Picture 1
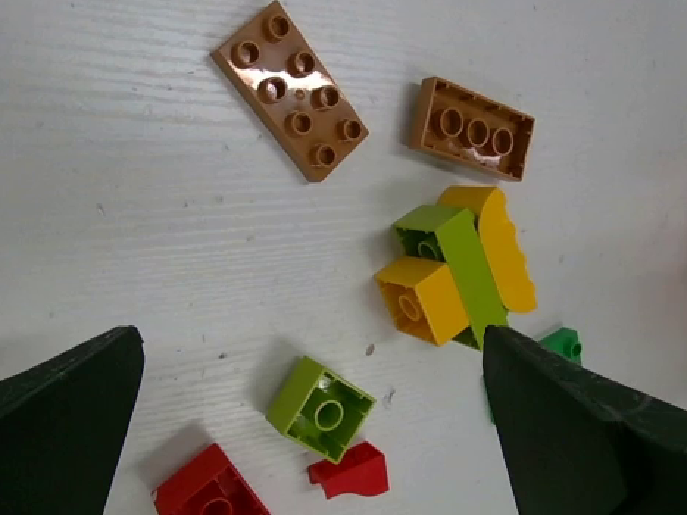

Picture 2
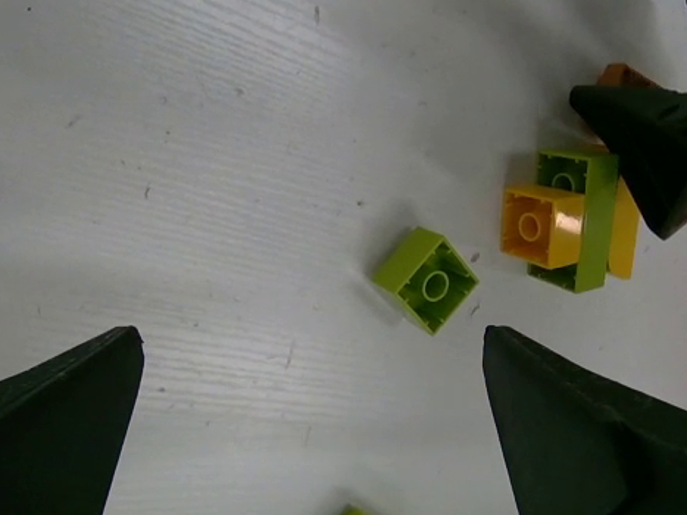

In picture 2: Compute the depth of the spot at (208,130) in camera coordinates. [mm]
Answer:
201 millimetres
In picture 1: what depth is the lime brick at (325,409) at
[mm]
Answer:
240 millimetres
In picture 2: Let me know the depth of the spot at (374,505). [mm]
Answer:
286 millimetres
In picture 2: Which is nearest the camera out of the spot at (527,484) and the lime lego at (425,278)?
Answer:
the spot at (527,484)
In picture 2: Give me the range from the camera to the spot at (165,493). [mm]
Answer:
229 millimetres
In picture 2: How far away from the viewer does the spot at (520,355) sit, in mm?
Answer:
124 millimetres
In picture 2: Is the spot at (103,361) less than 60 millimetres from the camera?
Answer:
no
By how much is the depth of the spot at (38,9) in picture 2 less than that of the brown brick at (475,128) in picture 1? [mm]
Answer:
104 millimetres
